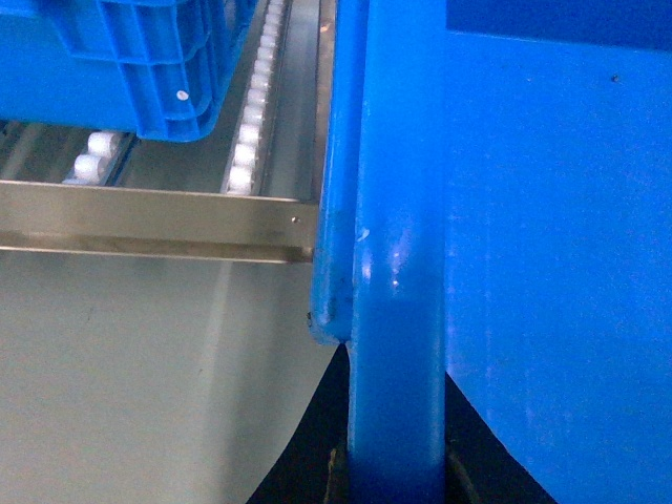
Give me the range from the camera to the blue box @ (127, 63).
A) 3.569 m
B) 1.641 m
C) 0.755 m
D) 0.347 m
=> D
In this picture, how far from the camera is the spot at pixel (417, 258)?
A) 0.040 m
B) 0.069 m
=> B
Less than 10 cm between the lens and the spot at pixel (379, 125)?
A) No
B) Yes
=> B
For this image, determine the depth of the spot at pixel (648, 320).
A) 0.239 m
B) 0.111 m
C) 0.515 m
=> A
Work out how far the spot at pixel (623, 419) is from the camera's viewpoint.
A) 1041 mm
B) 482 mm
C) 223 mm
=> C
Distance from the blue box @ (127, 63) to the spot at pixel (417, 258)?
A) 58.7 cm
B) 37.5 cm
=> B
